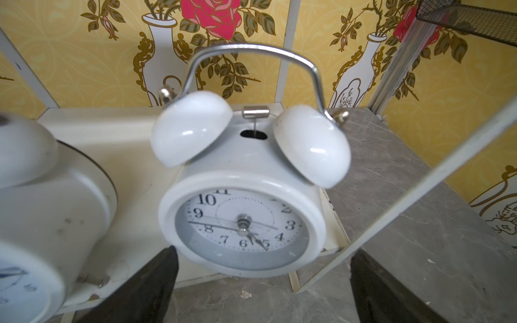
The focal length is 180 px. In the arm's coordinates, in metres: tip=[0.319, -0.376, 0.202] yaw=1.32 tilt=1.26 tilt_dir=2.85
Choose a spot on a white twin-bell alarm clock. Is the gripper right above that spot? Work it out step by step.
White twin-bell alarm clock: at (241, 213)
Going straight down, the gripper lands at: (256, 267)
Offset right in the picture ≈ -0.012 m
Offset up in the picture ≈ 0.014 m
Picture right, in the arm's axes = (cos(yaw), sin(yaw)) = (cos(1.32), sin(1.32)) = (0.248, 0.969)
Picture up, in the arm's axes = (-sin(yaw), cos(yaw)) = (-0.969, 0.248)
Move = offset right · picture right + offset up · picture up = -0.012 · (0.248, 0.969) + 0.014 · (-0.969, 0.248) = (-0.017, -0.008) m
Target = tip + move = (0.319, -0.376) + (-0.017, -0.008) = (0.302, -0.384) m
Length of the move = √((-0.017)² + (-0.008)²) = 0.019 m
Lined up (within 0.02 m)? 0.019 < 0.02, so yes
